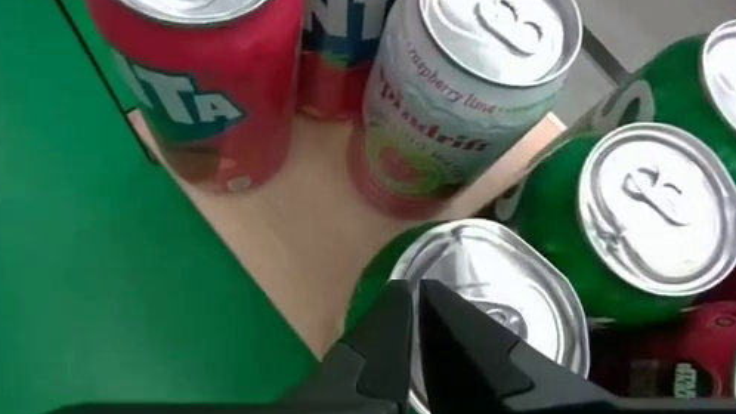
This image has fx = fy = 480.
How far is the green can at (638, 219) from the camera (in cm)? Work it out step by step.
True span ≈ 5.7 cm
Endpoints: (569, 141), (702, 292)
Apparent span = sqrt((702 - 569)^2 + (292 - 141)^2) = 201 px
Depth = focal length * true span / apparent span = 480 * 5.7 / 201 = 13.6 cm
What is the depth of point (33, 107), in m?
0.28
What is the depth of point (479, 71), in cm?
14.2
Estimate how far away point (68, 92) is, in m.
0.28
